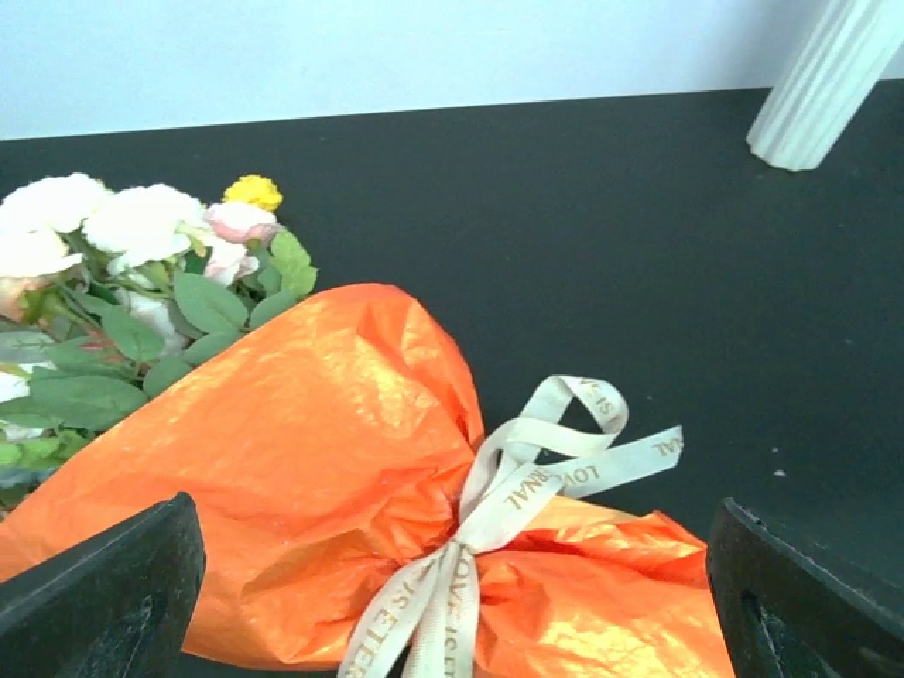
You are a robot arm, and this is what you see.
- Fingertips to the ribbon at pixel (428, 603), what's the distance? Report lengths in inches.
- It's 7.3 inches.
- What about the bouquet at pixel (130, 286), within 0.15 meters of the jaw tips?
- No.
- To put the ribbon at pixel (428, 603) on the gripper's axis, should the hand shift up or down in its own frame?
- To aim directly at the ribbon at pixel (428, 603), the end effector must shift, in its own frame, down.
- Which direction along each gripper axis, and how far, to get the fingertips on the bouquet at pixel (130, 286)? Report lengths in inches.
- It's 8.0 inches left, 1.7 inches down and 9.6 inches forward.
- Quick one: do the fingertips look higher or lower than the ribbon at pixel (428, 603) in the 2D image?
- In the 2D image, the fingertips appear higher than the ribbon at pixel (428, 603).
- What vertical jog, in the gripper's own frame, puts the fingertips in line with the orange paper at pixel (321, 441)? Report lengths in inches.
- Move the gripper 3.8 inches down.
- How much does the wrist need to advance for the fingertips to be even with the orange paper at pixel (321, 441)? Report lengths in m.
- I'd say 0.161 meters.
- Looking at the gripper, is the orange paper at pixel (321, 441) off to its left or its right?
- Should be left.
